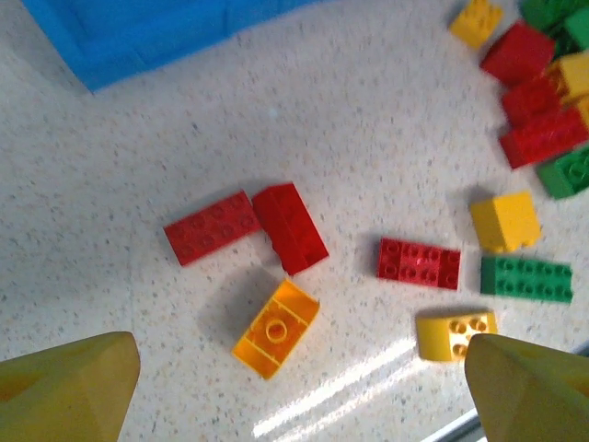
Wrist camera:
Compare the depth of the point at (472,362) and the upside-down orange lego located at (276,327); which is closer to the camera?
the point at (472,362)
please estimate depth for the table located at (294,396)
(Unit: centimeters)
approximately 26.4 cm
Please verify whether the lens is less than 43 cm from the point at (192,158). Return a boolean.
true
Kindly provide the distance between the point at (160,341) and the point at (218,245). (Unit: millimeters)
approximately 83 mm
